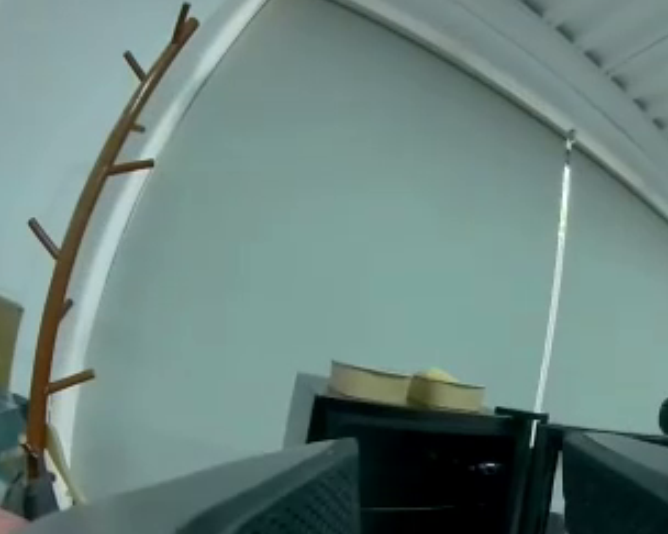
I'm trying to tell which is farther from the camera, the surface at (383,60) or the surface at (201,201). the surface at (383,60)
Distance of the surface at (651,31) from the lens? A rough figure will do. 94 cm
Need to know if the surface at (422,161) is further from the camera than the surface at (291,354). Answer yes or no. yes
What is the Euclidean distance between the surface at (651,31) and the surface at (383,60)? A rough figure will do. 140 cm
Guess how far the surface at (442,216) is from the lens. A rough figure will do. 126 cm
How far is the surface at (346,271) from where the picture was taken? A rough figure will do. 115 cm
